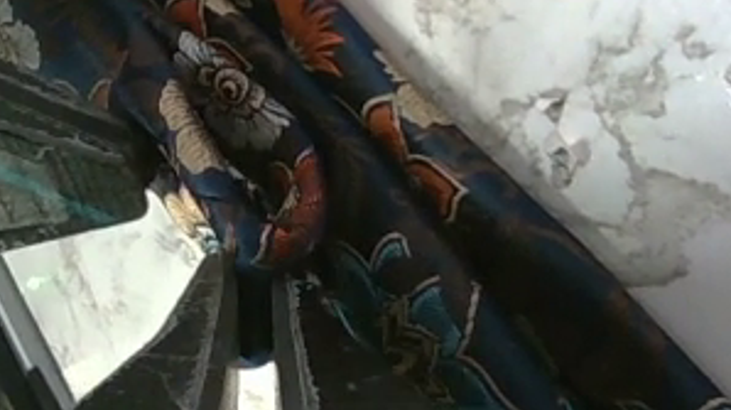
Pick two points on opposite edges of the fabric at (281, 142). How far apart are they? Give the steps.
Actual size ≈ 3.6 cm
Edges: (209, 228), (369, 39)
Apparent size = √((369 - 209)² + (228 - 39)²) = 248 px
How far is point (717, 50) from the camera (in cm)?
9.7
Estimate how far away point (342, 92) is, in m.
0.142
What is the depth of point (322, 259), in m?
0.141
